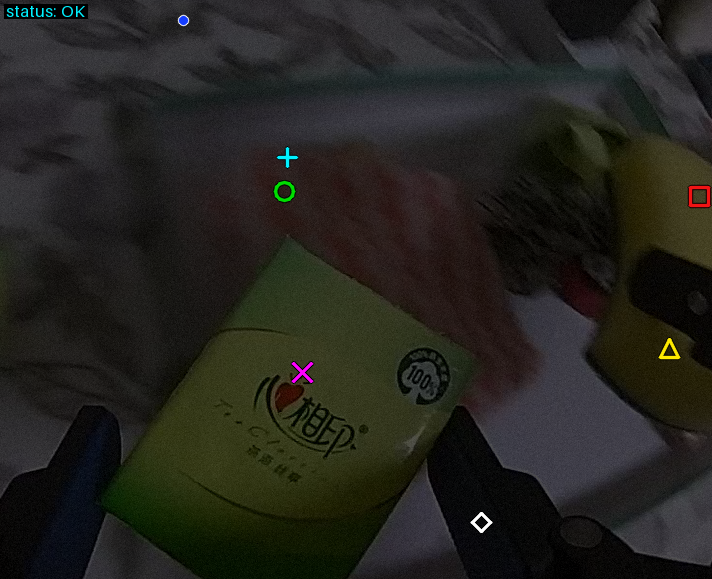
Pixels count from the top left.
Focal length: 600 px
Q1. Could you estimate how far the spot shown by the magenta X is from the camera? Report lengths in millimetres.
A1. 104 mm

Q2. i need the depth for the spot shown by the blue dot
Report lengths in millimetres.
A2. 295 mm

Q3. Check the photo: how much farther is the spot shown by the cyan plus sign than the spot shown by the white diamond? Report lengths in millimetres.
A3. 96 mm

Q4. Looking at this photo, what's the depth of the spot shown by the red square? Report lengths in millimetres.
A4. 184 mm

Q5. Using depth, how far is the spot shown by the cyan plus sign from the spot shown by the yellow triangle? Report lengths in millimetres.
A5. 132 mm

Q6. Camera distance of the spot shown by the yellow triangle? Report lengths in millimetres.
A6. 155 mm

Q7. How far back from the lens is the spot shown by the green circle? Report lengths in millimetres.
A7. 184 mm

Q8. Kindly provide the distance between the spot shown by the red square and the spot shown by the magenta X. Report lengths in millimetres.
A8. 162 mm

